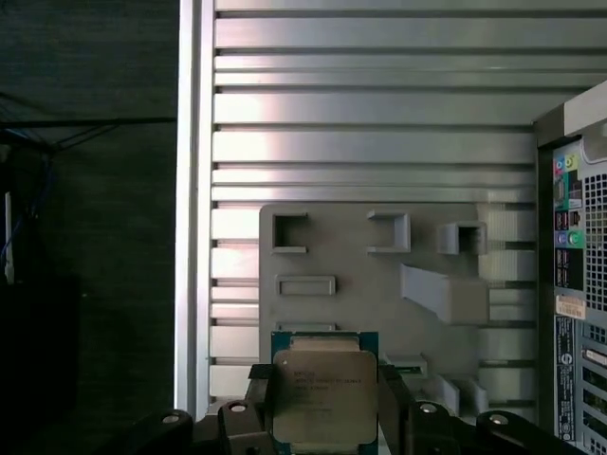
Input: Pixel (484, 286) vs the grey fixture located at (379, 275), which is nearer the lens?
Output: Pixel (484, 286)
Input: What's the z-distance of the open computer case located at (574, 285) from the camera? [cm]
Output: 33.2 centimetres
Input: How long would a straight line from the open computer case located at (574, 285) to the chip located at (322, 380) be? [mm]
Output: 296 millimetres
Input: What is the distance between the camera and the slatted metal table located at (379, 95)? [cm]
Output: 38.5 centimetres
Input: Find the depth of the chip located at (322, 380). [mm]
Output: 151 millimetres
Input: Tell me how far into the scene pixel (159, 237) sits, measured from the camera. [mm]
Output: 1231 millimetres
